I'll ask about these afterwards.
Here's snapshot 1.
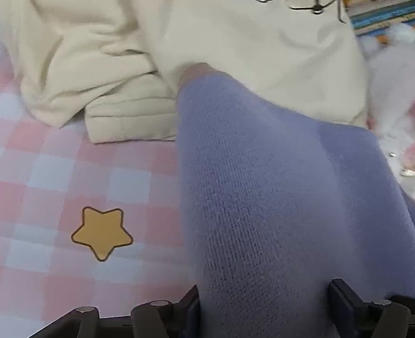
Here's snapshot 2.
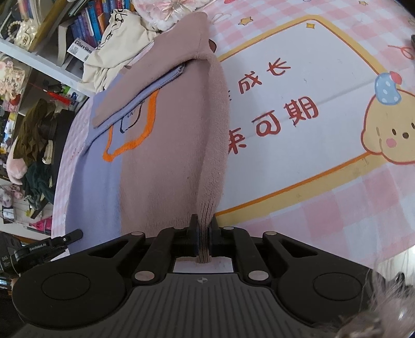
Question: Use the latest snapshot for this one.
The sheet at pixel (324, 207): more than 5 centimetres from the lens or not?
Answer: yes

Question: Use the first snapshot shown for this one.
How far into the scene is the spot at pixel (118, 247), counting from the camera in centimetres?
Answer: The spot at pixel (118, 247) sits 18.7 centimetres from the camera.

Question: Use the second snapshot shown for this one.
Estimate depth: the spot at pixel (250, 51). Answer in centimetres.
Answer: Looking through the camera, the spot at pixel (250, 51) is about 20.7 centimetres away.

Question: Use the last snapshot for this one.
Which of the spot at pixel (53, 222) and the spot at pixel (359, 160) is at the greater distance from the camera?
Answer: Of the spot at pixel (53, 222) and the spot at pixel (359, 160), the more distant from the viewpoint is the spot at pixel (53, 222).

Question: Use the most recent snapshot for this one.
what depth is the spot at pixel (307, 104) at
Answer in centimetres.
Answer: The spot at pixel (307, 104) appears at a camera distance of 14.8 centimetres.

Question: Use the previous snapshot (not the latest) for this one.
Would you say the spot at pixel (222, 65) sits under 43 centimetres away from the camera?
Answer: yes

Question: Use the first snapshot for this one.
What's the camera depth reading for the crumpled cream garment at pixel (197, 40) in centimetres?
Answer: The estimated depth of the crumpled cream garment at pixel (197, 40) from the camera is 24.9 centimetres.

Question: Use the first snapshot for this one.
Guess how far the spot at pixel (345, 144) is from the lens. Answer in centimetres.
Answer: From the lens, the spot at pixel (345, 144) is about 21.8 centimetres away.

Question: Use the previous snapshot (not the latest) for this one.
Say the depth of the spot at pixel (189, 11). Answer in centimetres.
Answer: The z-distance from the camera to the spot at pixel (189, 11) is 24.5 centimetres.

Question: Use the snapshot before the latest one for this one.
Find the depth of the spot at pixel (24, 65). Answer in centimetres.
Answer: Measured from the camera, the spot at pixel (24, 65) is 22.2 centimetres away.

